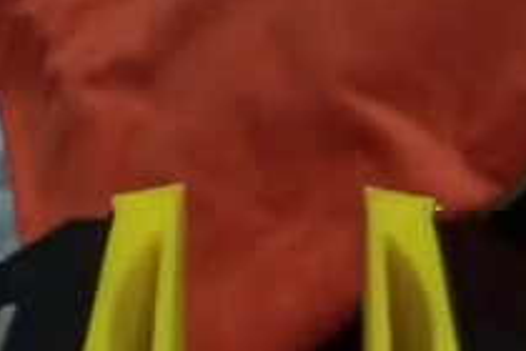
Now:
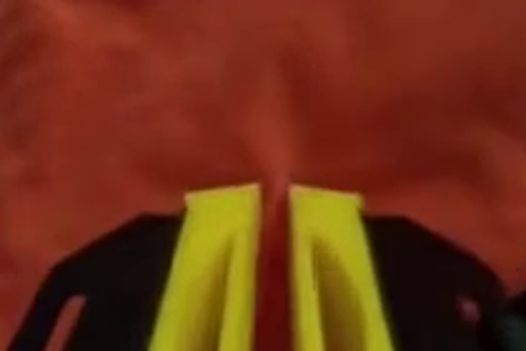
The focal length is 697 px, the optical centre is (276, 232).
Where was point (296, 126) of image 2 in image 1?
[253, 151]
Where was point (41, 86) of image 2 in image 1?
[86, 160]
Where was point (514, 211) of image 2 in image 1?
[418, 182]
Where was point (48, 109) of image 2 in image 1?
[92, 176]
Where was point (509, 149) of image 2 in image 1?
[401, 131]
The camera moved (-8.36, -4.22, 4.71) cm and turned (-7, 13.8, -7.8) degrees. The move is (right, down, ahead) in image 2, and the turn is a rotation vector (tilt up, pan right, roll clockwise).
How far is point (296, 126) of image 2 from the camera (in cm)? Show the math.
In image 1: (253, 151)
Lens distortion: small
With the camera's turn undone = (253, 151) rotated by (7, -13.8, 7.8) degrees = (96, 44)
Disparity in x = 96 − 296 = -200 px
Pixels from centre = 96 − 276 = -180 px
Depth = (focal length × move right − pixels from centre × move ahead) / disparity = (697 × (-8.36) − (-180) × 4.71) / (-200) = (-5826.92 − (-847.8)) / (-200) = -4979.12 / (-200) = 24.9 cm
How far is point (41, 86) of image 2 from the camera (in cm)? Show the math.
In image 1: (86, 160)
Lens distortion: too large to triangulate
Depth by eye ≈ 30.1 cm
